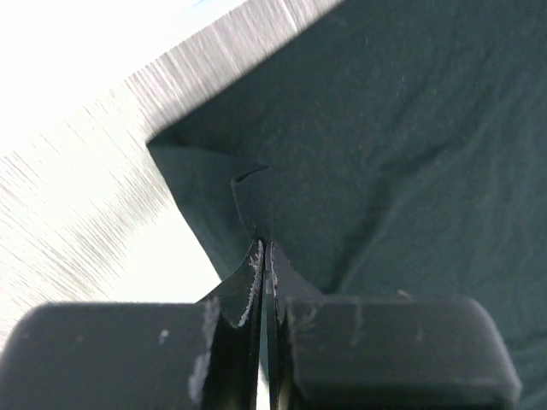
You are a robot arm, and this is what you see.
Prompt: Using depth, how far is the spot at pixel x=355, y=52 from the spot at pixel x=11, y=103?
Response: 229 mm

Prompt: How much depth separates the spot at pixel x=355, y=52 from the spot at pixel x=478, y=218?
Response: 80 mm

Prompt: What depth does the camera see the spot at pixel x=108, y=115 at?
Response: 219 mm

